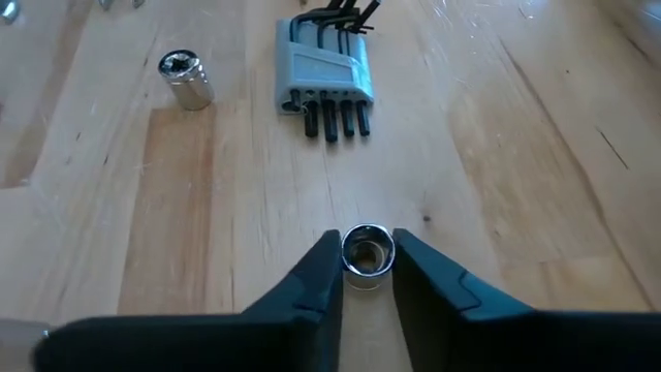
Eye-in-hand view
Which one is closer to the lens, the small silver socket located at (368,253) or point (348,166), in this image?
small silver socket located at (368,253)
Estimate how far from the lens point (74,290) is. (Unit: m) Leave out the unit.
0.114
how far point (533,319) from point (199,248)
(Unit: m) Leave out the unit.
0.110
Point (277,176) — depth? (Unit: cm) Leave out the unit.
13.5
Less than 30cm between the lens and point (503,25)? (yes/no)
Yes
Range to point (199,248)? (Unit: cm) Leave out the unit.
12.1
